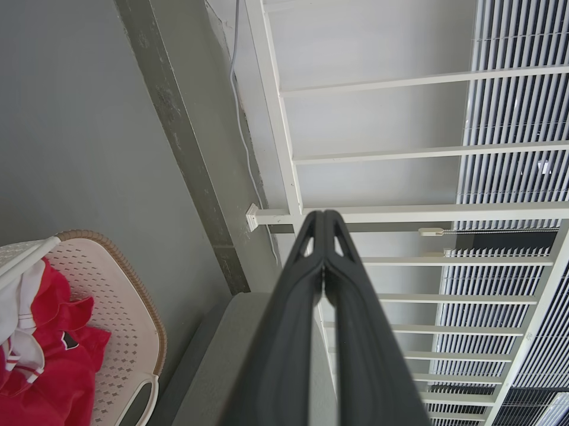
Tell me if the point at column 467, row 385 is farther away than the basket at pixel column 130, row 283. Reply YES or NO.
YES

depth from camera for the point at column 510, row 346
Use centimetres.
108.6

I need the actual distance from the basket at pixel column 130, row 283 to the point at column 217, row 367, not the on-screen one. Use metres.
0.294

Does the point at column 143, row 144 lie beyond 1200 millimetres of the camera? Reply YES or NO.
NO

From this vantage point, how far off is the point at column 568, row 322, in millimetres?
1014

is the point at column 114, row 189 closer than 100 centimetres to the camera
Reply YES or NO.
YES

